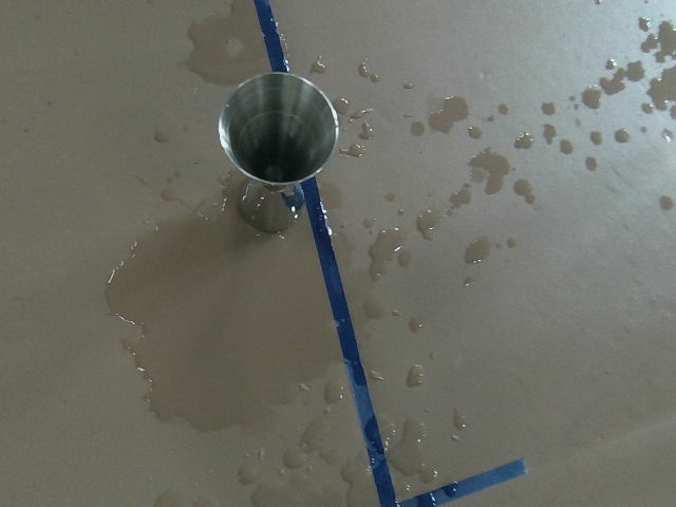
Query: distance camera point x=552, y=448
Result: About 12.6 inches from the camera.
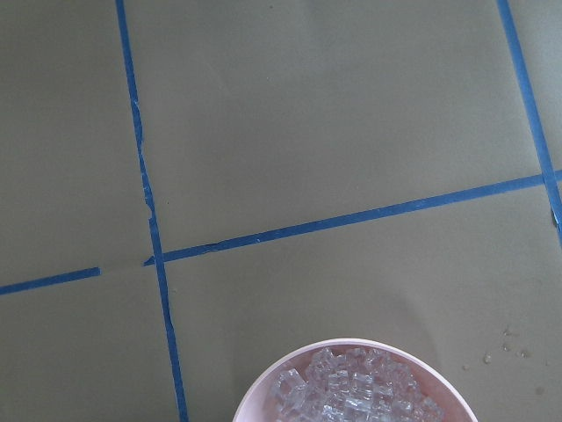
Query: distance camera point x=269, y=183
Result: About 17.1 inches from the camera.
